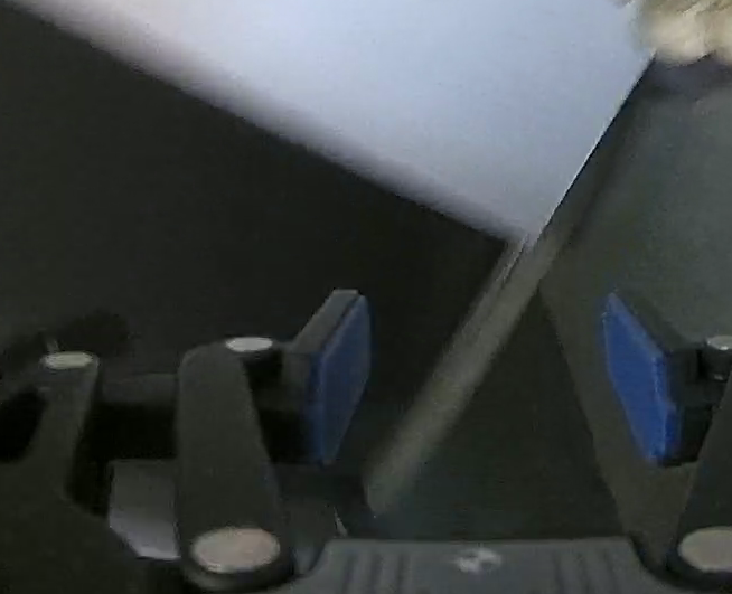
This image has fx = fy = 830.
What's the depth to pixel (693, 388), in meters? Tell me briefly. 0.100 m from the camera.
what is distance of pixel (659, 280) to the camera
In meters, please. Tell me briefly. Looks like 1.120 m.
When you look at this photo, can you tell me which of the two, pixel (221, 365) or pixel (566, 265), is positioned farther away from the camera that took it? Answer in a sentence. I think pixel (566, 265).
For this image, determine the depth of pixel (685, 191). In meters, please. Tell me briefly. Close to 1.112 m.
